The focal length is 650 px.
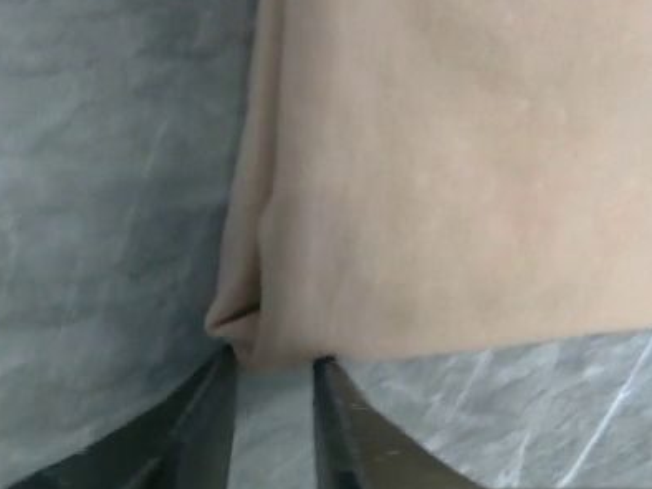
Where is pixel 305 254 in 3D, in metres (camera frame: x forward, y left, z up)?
(0.137, 0.004, -0.002)

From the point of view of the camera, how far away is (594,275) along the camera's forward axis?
18.4 cm

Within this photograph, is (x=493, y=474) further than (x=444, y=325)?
Yes

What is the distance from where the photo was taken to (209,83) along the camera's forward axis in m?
0.12

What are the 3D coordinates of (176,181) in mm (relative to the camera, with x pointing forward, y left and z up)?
(128, 30, 12)

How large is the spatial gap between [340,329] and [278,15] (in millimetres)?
68

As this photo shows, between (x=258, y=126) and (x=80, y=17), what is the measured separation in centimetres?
3.8

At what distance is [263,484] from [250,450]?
1.4 centimetres

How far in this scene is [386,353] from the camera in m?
0.16

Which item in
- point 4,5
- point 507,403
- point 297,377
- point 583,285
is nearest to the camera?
point 4,5

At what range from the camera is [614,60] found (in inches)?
6.24

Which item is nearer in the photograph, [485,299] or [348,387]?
[348,387]

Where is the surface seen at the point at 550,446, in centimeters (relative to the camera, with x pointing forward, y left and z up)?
(22.9, -8.0, -7.2)

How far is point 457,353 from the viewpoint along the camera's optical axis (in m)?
0.19

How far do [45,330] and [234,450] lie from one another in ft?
0.20

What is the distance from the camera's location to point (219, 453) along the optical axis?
13.2 centimetres

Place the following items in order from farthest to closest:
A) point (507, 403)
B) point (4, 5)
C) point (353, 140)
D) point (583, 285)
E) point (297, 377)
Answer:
point (507, 403)
point (583, 285)
point (297, 377)
point (353, 140)
point (4, 5)

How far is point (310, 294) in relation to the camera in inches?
5.54

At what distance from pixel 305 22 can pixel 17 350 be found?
84 mm

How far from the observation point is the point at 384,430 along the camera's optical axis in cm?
9.5

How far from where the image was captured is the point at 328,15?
0.12 m
